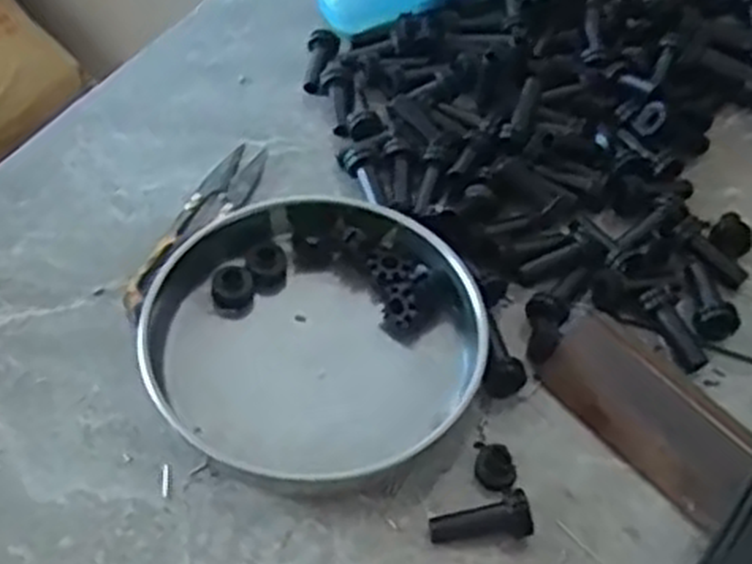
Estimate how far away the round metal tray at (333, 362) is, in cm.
38.4
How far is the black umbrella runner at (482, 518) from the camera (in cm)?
33.8
